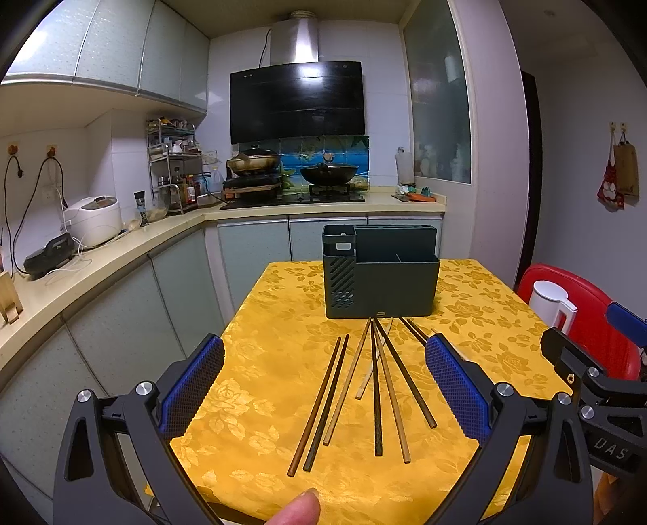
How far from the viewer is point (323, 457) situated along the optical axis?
213 mm

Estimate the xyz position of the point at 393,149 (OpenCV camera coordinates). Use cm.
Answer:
(47.8, -80.5, 150.3)

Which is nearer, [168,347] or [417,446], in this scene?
[417,446]

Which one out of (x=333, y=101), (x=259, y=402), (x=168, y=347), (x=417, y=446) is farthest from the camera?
(x=333, y=101)

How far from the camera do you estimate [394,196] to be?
1379mm

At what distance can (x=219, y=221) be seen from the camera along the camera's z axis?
1147mm

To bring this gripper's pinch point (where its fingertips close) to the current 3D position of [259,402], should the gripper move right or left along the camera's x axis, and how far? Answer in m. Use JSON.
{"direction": "left", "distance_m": 0.085}

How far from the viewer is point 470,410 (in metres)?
0.065

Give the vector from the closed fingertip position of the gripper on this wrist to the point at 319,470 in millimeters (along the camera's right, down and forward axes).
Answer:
(-4, 177, 67)

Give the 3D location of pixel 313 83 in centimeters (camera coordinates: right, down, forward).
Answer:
(-5.5, -113.8, 122.6)

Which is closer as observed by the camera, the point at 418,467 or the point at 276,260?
the point at 418,467

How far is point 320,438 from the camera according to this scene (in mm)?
236

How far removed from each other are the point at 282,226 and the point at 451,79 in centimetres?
108.4

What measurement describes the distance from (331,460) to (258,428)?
0.096 m

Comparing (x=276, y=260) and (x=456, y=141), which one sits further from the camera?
(x=276, y=260)

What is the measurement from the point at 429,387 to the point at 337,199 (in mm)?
1064

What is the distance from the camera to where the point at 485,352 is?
337mm

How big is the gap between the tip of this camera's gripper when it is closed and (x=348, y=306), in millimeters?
333

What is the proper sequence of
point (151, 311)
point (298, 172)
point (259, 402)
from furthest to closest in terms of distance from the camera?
point (298, 172)
point (151, 311)
point (259, 402)

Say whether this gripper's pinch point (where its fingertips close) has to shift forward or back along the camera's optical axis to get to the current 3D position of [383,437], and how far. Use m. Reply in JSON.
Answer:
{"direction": "forward", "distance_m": 0.101}

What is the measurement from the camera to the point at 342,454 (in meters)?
0.216

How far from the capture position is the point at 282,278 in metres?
0.650

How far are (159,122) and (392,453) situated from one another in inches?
63.88

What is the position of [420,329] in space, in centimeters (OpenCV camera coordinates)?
(17.7, 11.1, 41.9)

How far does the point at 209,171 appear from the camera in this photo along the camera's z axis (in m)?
1.535

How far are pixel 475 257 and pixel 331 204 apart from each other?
27.00 inches

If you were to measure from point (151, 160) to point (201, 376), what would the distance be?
1523mm
